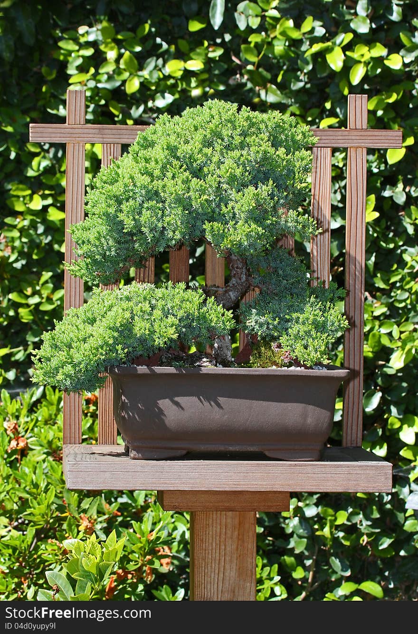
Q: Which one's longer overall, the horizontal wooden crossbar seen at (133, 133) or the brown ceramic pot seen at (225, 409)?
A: The horizontal wooden crossbar.
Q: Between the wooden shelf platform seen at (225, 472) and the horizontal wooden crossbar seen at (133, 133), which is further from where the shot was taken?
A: The horizontal wooden crossbar.
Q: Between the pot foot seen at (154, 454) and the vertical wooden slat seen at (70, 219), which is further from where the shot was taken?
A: The vertical wooden slat.
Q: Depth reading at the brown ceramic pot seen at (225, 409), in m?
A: 1.27 m.
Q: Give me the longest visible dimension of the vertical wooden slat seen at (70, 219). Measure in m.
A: 0.53 m.
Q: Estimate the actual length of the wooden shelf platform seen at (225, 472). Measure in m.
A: 0.41 m.
